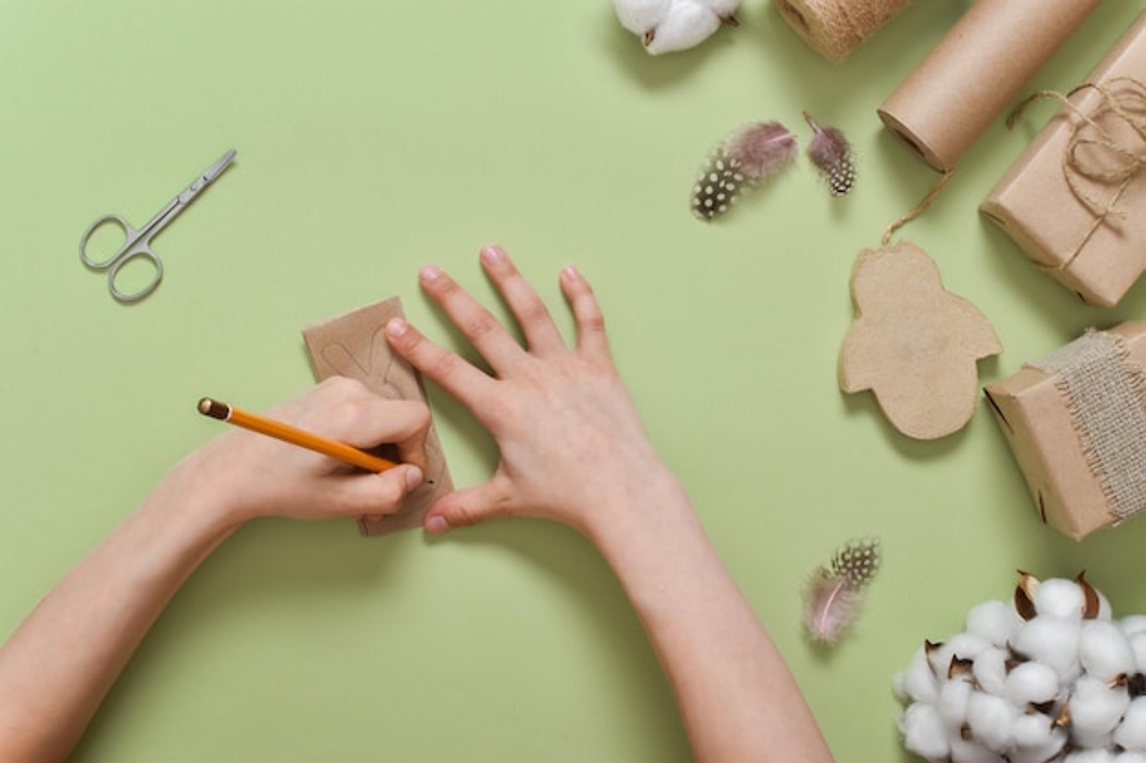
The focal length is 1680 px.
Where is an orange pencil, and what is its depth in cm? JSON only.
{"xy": [293, 436], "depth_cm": 74.2}
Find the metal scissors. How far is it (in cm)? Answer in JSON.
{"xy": [145, 235], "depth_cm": 82.5}
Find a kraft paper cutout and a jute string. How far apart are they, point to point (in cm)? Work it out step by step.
Kraft paper cutout: pixel (387, 379), depth: about 82.5 cm
Jute string: pixel (918, 207), depth: about 85.6 cm
Offset in the image plane: about 28.2 cm
Depth offset = 85.6 - 82.5 = 3.1 cm
Distance = sqrt(offset in the image plane^2 + depth offset^2) = sqrt(28.2^2 + 3.1^2) = 28.4 cm
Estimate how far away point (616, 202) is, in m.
0.844
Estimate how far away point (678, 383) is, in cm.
84.6
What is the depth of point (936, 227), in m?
0.858
